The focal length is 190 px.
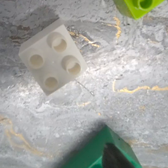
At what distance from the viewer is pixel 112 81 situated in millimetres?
152

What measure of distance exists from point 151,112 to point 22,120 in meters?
0.102

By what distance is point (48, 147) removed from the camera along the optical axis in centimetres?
16.6

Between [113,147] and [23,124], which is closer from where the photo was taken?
[113,147]

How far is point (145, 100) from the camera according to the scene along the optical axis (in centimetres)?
16.5

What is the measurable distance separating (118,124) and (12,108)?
85 millimetres

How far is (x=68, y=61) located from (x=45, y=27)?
0.030 m

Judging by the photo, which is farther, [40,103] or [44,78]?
[40,103]

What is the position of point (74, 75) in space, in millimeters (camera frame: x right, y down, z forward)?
(-6, -5, 117)

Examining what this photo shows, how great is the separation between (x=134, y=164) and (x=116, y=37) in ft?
0.291

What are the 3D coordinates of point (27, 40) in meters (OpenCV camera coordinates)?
(-0.038, -0.027, 0.123)

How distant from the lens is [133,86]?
0.517 feet

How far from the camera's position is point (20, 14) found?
4.61 inches

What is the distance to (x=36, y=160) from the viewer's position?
0.169 m

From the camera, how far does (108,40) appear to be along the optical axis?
138mm

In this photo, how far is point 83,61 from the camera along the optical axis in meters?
0.119

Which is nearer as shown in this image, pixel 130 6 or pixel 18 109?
pixel 130 6

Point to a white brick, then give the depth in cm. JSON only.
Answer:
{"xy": [52, 57], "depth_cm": 11.2}
